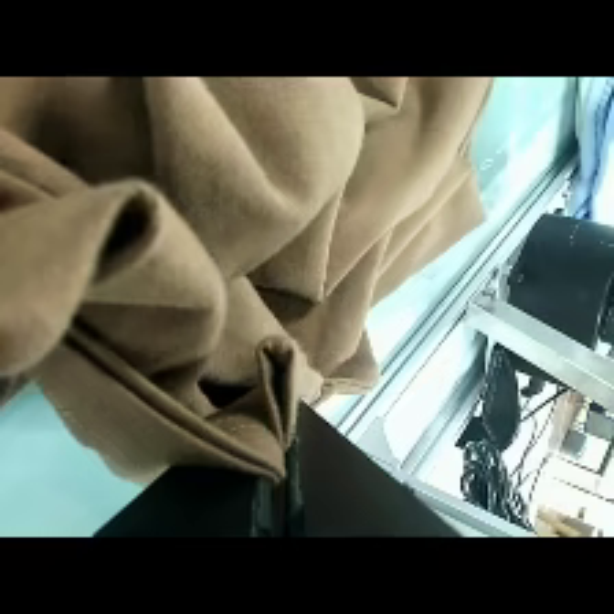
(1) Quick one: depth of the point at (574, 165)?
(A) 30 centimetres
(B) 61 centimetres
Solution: (B)
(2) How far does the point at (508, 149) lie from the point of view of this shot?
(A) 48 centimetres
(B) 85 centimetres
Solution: (A)
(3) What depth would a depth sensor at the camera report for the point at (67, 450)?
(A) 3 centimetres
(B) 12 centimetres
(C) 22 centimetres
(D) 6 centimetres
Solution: (C)
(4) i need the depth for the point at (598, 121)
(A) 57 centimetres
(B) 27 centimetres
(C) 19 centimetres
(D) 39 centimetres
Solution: (A)
